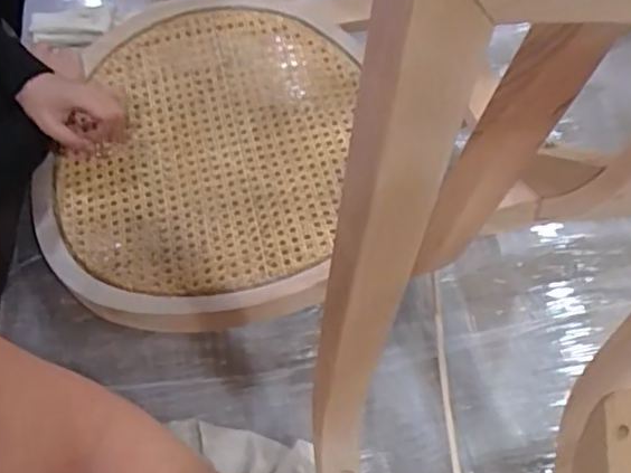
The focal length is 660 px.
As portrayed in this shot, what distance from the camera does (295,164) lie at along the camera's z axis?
2.451ft

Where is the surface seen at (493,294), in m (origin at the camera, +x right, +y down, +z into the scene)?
(0.204, 0.067, 0.755)

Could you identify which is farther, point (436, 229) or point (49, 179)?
point (49, 179)

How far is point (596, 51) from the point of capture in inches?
13.28

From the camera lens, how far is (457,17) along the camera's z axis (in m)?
0.189

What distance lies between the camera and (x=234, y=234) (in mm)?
699

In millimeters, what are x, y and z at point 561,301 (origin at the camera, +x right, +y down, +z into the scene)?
(284, 75, 762)

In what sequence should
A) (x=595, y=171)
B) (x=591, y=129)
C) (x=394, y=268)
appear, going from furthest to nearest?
(x=591, y=129) > (x=595, y=171) > (x=394, y=268)

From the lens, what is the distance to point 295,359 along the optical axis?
2.287 ft

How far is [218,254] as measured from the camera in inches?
26.81

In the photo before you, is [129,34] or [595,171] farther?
[129,34]

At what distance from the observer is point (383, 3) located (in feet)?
0.662

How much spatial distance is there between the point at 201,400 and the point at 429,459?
23.4 centimetres

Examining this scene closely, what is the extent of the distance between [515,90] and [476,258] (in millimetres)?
421

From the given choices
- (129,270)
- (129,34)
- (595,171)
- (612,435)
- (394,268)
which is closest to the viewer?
(394,268)

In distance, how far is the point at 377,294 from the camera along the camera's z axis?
1.069 feet

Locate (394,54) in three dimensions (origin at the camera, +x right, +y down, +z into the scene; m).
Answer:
(0.025, -0.057, 0.207)

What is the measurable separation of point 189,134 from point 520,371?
46.2 centimetres

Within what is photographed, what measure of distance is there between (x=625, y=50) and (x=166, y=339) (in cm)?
82.9

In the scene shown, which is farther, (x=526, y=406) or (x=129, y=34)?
(x=129, y=34)

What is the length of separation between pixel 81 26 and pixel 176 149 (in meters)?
0.272

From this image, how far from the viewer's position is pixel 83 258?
706 mm

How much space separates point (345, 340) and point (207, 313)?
12.09 inches
